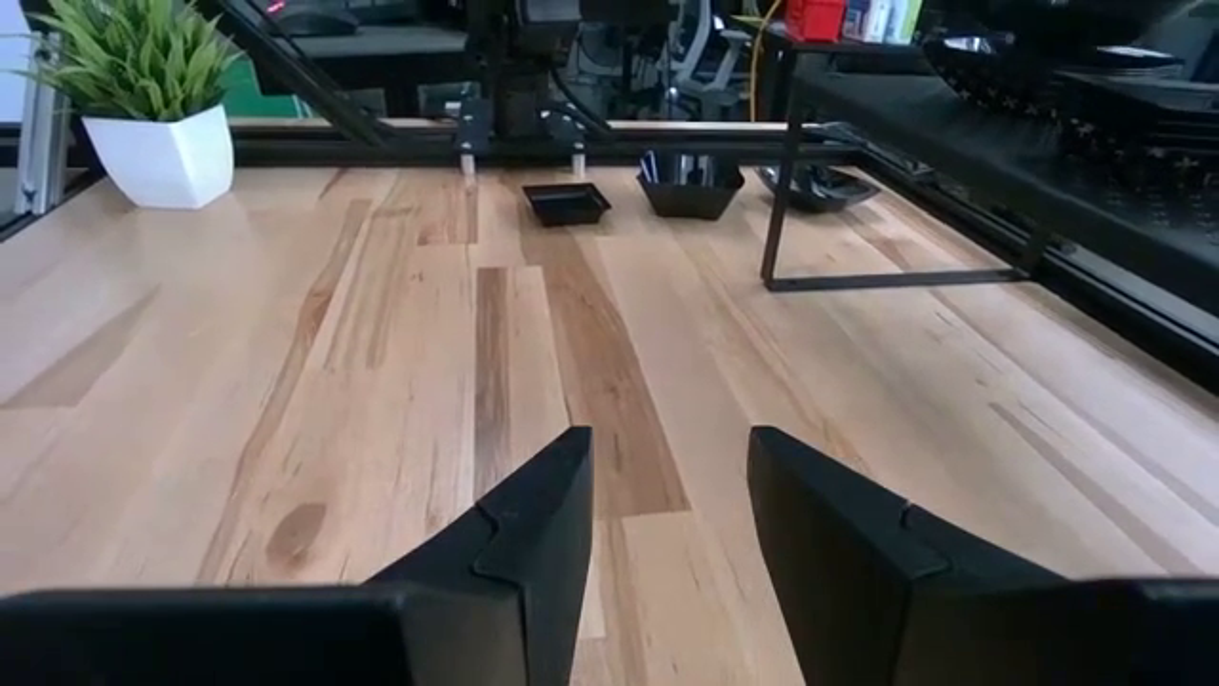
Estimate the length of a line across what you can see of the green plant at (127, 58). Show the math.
True span ~ 13.4 cm
Edges: (36, 52), (228, 65)
Apparent span = sqrt((228 - 36)**2 + (65 - 52)**2) = 192 px
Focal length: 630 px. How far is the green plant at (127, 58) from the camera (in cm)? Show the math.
Depth = focal length * true span / apparent span = 630 * 13.4 / 192 = 44.0 cm
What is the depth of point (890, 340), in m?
0.38
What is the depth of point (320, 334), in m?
0.35
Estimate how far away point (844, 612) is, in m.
0.07
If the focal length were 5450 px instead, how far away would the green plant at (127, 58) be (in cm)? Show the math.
Depth = focal length * true span / apparent span = 5450 * 13.4 / 192 = 380.4 cm
